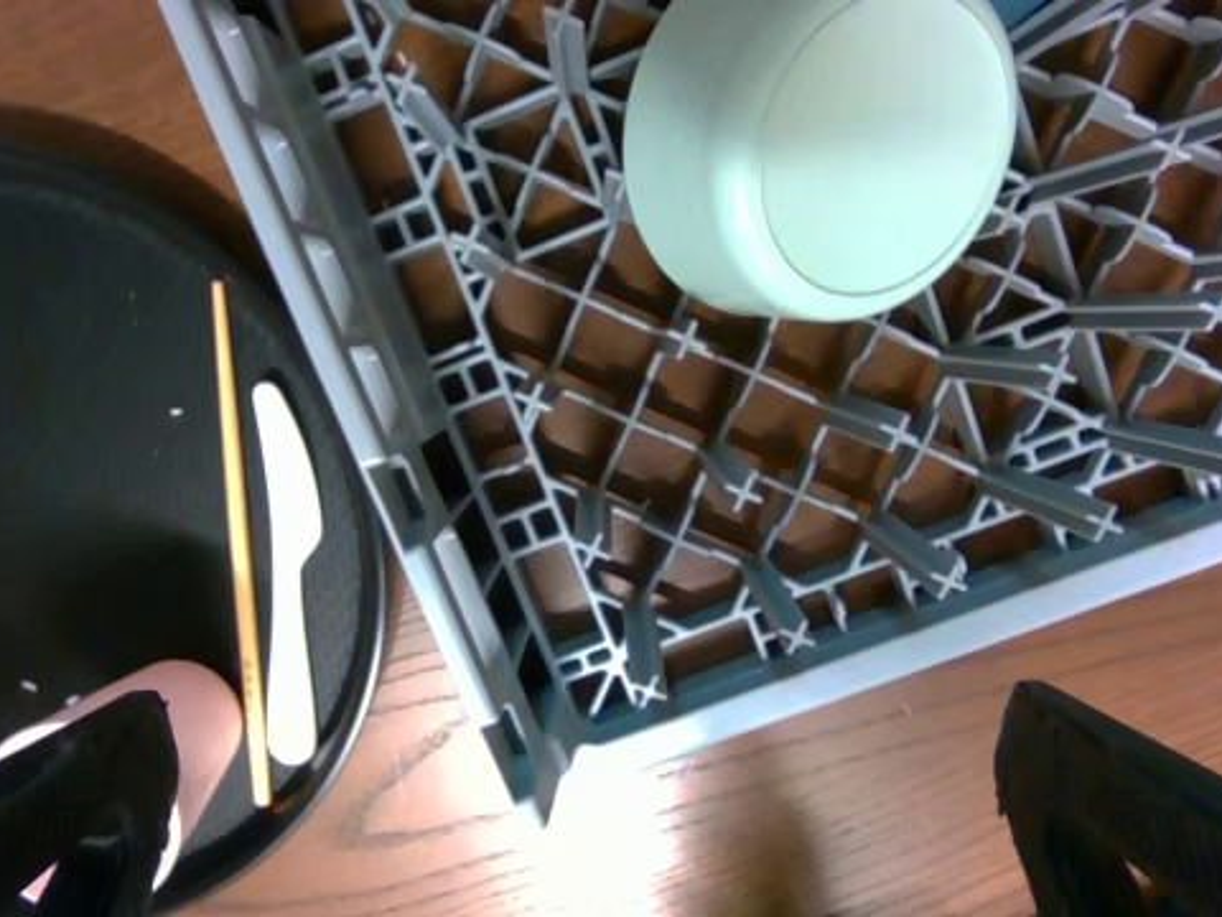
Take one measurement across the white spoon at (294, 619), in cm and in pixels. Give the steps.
Physical size ≈ 17.0 cm
Edge pixels: (284, 395), (301, 764)
Size in pixels = √((301 - 284)² + (764 - 395)²) = 369 px
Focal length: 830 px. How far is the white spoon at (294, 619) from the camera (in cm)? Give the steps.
Depth = focal length · physical size / size in pixels = 830 · 17.0 / 369 = 38.2 cm
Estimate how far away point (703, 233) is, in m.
0.235
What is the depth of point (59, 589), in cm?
37.6
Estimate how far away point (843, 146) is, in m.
0.220
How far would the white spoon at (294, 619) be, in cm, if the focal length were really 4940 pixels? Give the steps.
Depth = focal length · physical size / size in pixels = 4940 · 17.0 / 369 = 227.6 cm
